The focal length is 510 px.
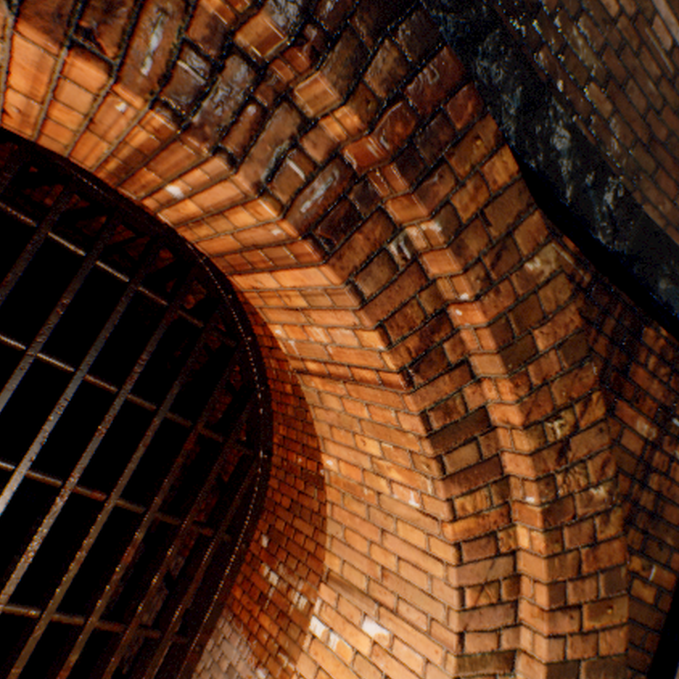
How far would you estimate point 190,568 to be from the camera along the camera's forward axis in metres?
4.19

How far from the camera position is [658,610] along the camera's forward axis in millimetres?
2056

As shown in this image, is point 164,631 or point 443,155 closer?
point 443,155

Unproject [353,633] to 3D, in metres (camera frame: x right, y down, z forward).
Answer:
(0.06, 1.30, 2.16)

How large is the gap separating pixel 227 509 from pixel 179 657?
125 centimetres

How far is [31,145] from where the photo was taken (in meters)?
3.45

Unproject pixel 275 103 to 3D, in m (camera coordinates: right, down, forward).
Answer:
(-0.16, -0.60, 1.42)

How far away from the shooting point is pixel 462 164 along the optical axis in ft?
5.21

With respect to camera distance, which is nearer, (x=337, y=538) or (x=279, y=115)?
(x=279, y=115)

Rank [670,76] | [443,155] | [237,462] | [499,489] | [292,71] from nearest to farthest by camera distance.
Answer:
1. [292,71]
2. [443,155]
3. [499,489]
4. [670,76]
5. [237,462]

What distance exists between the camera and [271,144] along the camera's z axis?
143cm

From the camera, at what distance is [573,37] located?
6.70ft

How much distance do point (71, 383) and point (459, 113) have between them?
3086 mm

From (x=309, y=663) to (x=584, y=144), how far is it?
98.5 inches

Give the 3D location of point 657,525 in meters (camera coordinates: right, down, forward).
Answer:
(1.42, 0.83, 2.11)

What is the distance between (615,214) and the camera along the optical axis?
78.0 inches

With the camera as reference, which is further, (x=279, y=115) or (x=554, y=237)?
(x=554, y=237)

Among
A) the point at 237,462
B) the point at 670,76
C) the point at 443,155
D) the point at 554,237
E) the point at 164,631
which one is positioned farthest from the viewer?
the point at 237,462

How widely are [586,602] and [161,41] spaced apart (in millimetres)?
2168

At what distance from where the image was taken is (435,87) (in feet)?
4.99

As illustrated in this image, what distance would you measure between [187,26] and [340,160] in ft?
1.54

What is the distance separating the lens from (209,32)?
51.9 inches

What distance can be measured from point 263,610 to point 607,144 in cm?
371
